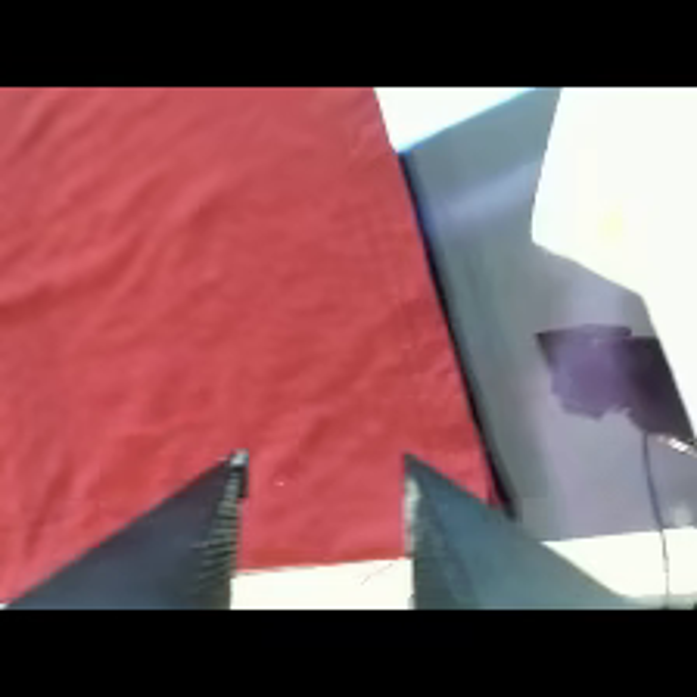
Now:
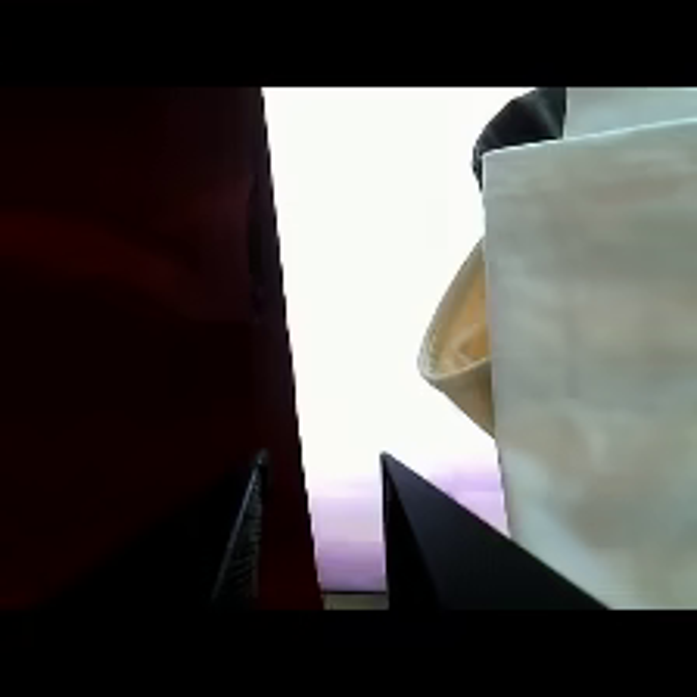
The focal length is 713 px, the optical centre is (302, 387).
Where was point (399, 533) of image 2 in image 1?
on the gripper
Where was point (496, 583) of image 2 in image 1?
on the gripper
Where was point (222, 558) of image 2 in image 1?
on the gripper
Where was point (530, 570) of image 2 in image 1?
on the gripper
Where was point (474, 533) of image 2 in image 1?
on the gripper
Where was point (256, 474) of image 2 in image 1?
on the gripper
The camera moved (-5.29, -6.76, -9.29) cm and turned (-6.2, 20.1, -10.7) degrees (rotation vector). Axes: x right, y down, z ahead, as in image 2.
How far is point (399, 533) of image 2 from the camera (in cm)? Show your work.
Match in image 1: it moves with the camera, so can't triangulate
Depth ~ 14.1 cm
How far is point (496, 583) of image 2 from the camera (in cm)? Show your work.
Match in image 1: it moves with the camera, so can't triangulate
Depth ~ 10.5 cm
